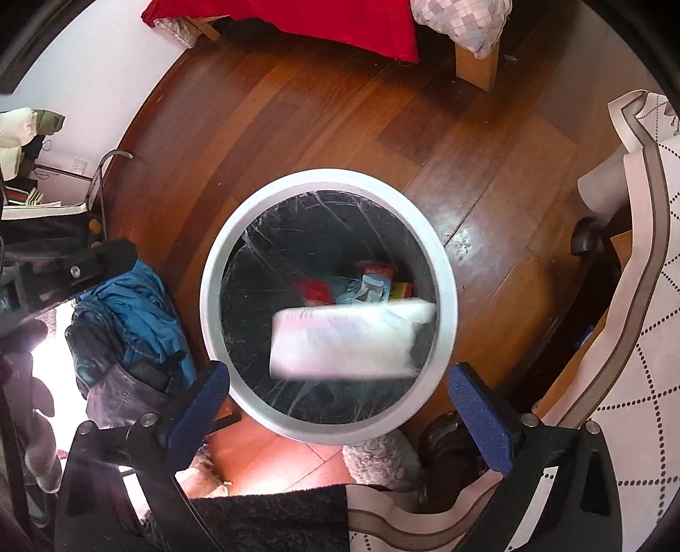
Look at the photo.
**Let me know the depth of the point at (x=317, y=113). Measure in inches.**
The camera is 20.6 inches from the point at (x=317, y=113).

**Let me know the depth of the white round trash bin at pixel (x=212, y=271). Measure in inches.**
The camera is 9.9 inches from the white round trash bin at pixel (x=212, y=271).

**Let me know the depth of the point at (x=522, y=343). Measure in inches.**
The camera is 14.4 inches from the point at (x=522, y=343).

